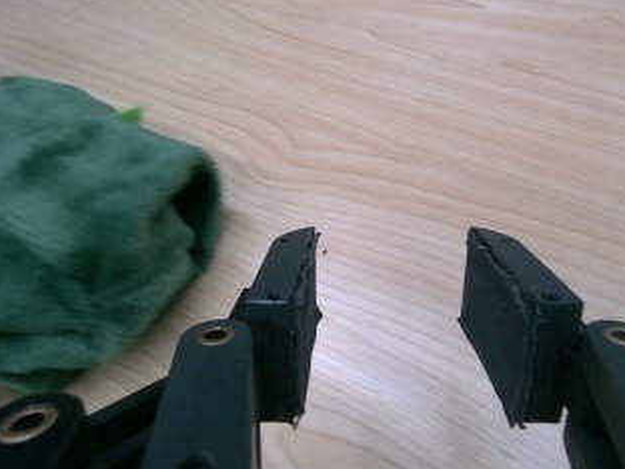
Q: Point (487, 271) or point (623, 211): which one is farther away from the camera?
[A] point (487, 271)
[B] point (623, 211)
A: B
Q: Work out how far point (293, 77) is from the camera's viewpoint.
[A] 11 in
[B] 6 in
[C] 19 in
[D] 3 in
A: A
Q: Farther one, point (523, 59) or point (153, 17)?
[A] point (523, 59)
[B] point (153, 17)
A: B
